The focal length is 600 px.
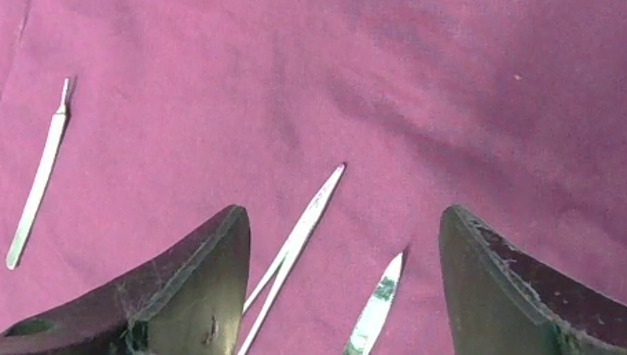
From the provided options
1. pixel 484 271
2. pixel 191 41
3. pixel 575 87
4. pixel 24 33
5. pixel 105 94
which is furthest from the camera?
pixel 24 33

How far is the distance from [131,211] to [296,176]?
0.103 meters

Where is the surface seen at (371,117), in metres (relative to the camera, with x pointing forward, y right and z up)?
(0.262, 0.026, 0.027)

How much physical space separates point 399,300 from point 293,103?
102mm

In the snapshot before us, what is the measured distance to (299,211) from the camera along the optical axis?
282mm

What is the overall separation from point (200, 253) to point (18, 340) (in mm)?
42

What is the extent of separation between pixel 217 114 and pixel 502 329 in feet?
0.750

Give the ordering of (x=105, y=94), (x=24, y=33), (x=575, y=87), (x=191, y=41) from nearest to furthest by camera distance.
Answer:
(x=575, y=87)
(x=191, y=41)
(x=105, y=94)
(x=24, y=33)

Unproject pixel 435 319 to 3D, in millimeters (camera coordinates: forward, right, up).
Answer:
(256, 52, -61)

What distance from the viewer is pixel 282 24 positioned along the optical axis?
0.278 m

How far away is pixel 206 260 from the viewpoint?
108 mm

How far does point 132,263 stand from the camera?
12.99 inches

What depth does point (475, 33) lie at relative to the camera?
0.239 m

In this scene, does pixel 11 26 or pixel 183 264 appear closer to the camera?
pixel 183 264

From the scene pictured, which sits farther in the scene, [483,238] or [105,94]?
[105,94]

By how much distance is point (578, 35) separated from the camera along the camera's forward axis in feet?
0.725

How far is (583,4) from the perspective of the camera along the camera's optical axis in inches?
8.63

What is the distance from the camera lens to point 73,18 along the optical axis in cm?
33.7

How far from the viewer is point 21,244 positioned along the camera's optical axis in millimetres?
368

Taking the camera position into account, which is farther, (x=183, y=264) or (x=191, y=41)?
(x=191, y=41)

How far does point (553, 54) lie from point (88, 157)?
0.250m

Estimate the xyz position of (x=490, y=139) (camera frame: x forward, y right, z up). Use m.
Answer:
(0.239, 0.072, 0.016)

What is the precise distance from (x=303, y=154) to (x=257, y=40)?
2.35 inches
